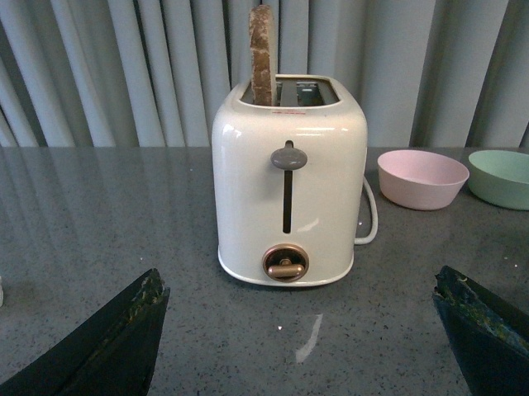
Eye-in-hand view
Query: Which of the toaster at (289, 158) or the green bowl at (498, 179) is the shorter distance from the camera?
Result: The toaster is closest.
